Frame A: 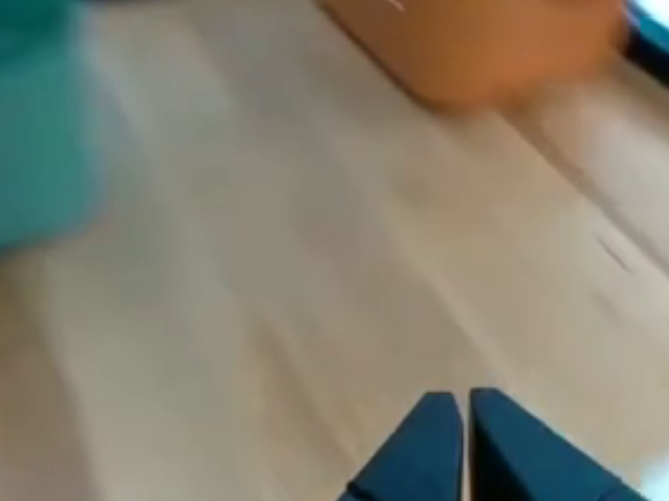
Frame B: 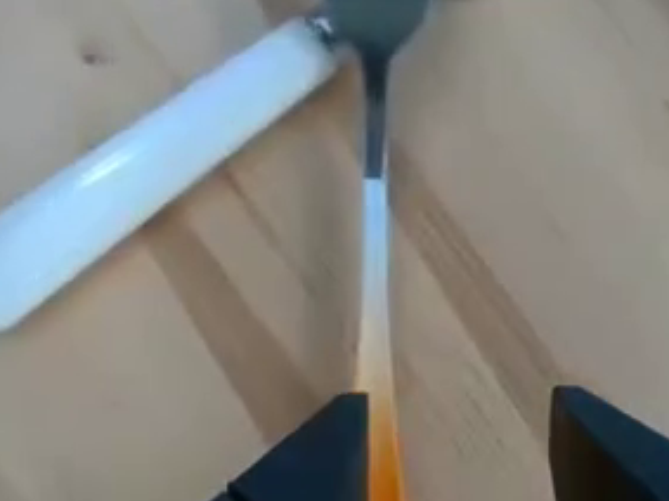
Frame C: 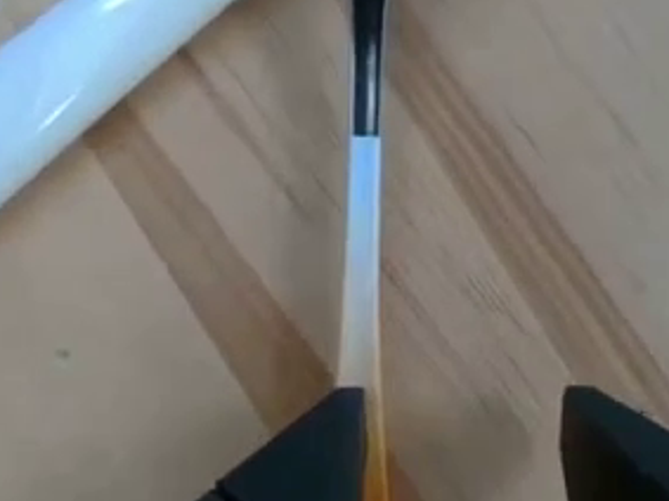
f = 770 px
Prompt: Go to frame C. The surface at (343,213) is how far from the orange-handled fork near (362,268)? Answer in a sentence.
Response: distance from the orange-handled fork near (362,268) to the surface at (343,213) is roughly 0.9cm

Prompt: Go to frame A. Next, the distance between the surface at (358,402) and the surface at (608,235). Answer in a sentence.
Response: Measured in 3D, the distance from the surface at (358,402) to the surface at (608,235) is 13.6cm.

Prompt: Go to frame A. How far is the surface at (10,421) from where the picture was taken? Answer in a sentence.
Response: The surface at (10,421) sits 25.6cm from the camera.

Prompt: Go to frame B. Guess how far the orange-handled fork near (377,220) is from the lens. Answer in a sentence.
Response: Relative to the camera, the orange-handled fork near (377,220) sits at a depth of 15.0cm.

